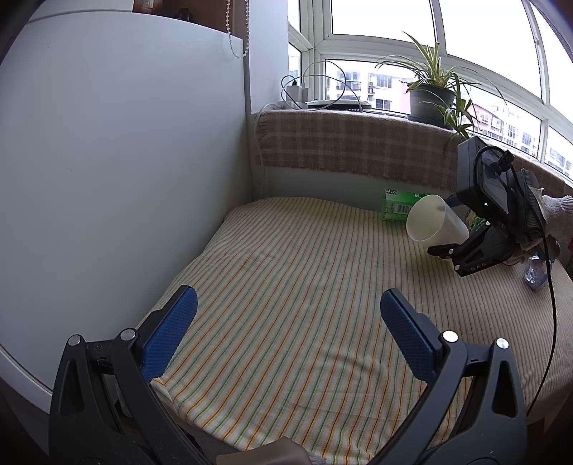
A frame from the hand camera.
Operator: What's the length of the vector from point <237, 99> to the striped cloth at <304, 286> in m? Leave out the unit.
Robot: 0.416
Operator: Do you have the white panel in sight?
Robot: yes
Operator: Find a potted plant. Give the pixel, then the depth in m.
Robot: <432, 97>, 0.405 m
